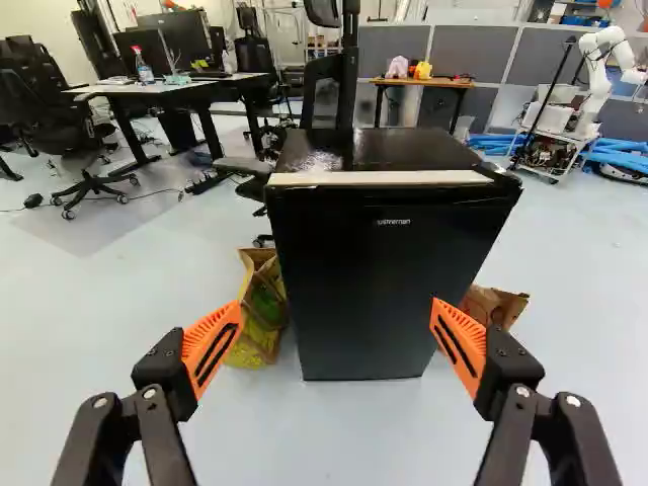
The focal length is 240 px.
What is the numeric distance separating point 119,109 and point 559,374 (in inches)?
140.22

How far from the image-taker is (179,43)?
5.684ft

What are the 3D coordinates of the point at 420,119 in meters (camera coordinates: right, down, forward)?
(1.081, -1.683, 3.016)

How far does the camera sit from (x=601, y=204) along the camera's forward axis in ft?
6.321

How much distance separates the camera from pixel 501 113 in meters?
2.707

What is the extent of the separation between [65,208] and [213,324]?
2679 millimetres

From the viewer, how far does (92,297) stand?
4.081 ft

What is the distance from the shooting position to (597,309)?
1163mm

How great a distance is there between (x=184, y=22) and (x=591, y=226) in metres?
3.268

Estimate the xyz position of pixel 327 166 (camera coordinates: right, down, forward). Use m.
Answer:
(-0.014, -0.181, 0.499)

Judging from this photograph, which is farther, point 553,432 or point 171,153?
point 171,153

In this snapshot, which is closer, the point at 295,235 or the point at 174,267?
the point at 295,235

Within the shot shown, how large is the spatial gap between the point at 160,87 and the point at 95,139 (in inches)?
23.68

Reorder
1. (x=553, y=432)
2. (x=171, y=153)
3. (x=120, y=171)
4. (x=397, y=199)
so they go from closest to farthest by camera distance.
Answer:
(x=553, y=432) → (x=397, y=199) → (x=120, y=171) → (x=171, y=153)

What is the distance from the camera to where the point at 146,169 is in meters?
2.566

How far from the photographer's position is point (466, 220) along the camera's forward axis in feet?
1.507

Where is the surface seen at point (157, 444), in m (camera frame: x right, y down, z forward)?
(-0.064, 0.069, 0.085)

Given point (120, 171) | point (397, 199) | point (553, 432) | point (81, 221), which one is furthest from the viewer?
point (120, 171)

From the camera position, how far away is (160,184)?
227.3 centimetres

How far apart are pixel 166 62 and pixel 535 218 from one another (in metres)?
2.917

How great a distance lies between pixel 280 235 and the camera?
473mm

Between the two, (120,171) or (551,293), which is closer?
(551,293)

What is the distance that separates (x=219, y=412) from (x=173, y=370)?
954 mm
